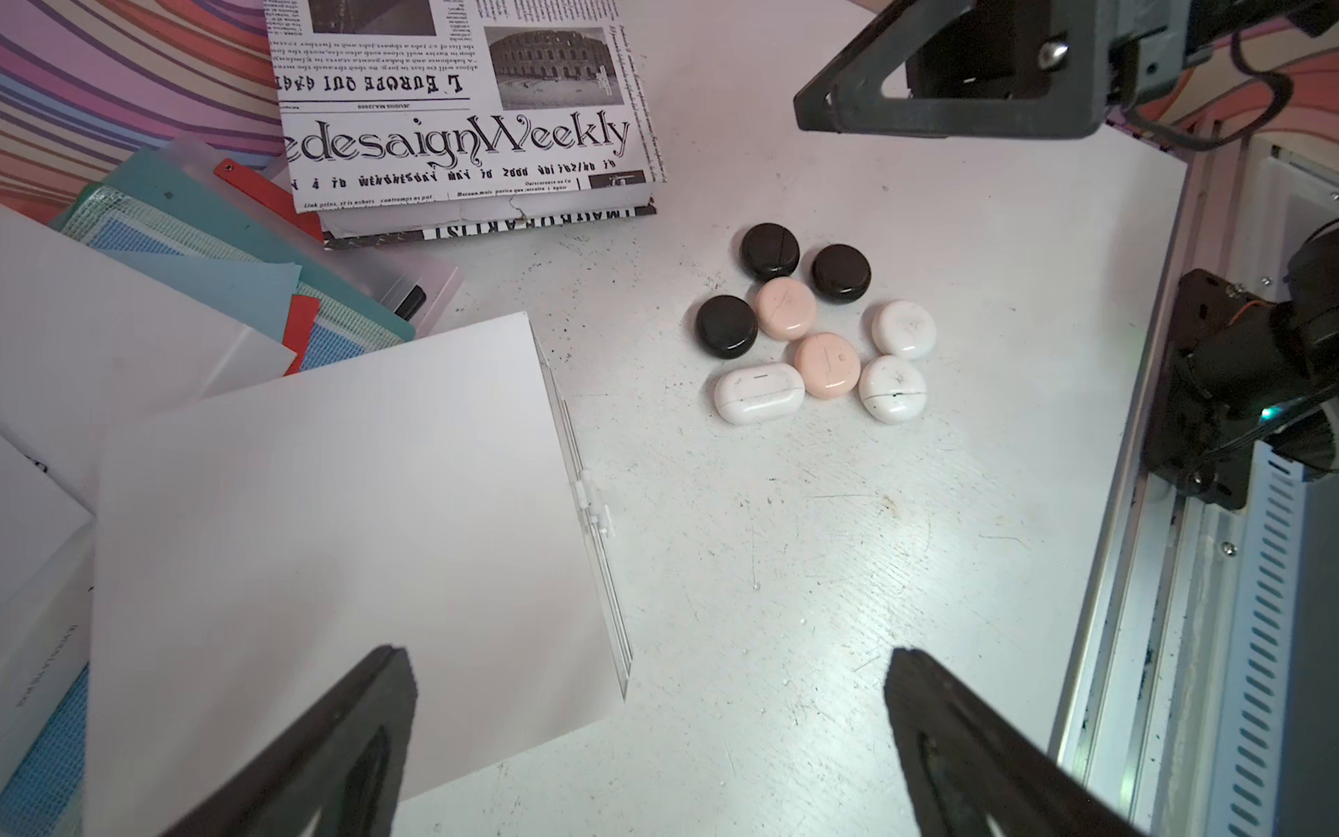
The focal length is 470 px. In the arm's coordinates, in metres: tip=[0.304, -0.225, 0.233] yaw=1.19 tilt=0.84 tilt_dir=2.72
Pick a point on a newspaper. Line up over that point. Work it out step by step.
Newspaper: at (443, 100)
Spot straight below the gripper: (656, 628)
Gap right in the image ≈ -0.155 m
Gap up in the image ≈ 0.329 m
Image right, in the arm's axes = (cos(yaw), sin(yaw)) = (cos(1.19), sin(1.19)) = (0.372, 0.928)
Image up, in the arm's axes = (-sin(yaw), cos(yaw)) = (-0.928, 0.372)
Move = gap right × image right + gap up × image up = -0.155 × (0.372, 0.928) + 0.329 × (-0.928, 0.372) = (-0.363, -0.021) m
Goal = tip + move = (0.304, -0.225) + (-0.363, -0.021) = (-0.059, -0.246) m
Length of the move = √((-0.363)² + (-0.021)²) = 0.364 m
Lined up already (within 0.02 m)? 0.364 ≥ 0.02, so no
